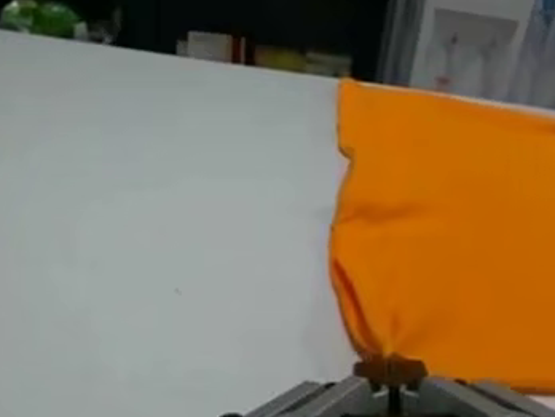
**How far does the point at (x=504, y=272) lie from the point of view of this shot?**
29.7cm

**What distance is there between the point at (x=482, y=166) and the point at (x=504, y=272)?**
16.0cm

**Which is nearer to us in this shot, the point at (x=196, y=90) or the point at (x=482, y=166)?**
the point at (x=482, y=166)

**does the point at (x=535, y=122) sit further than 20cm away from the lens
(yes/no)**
yes

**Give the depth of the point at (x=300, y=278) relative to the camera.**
28.9cm

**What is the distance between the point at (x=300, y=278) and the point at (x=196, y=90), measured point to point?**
30.5cm

